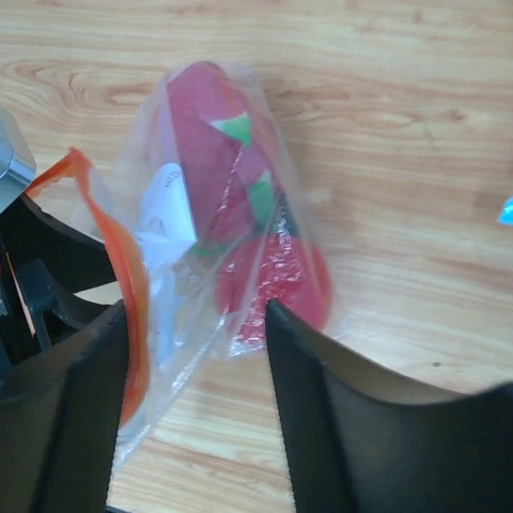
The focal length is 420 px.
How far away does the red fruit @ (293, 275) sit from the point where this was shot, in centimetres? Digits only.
24.4
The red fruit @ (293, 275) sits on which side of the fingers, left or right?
right
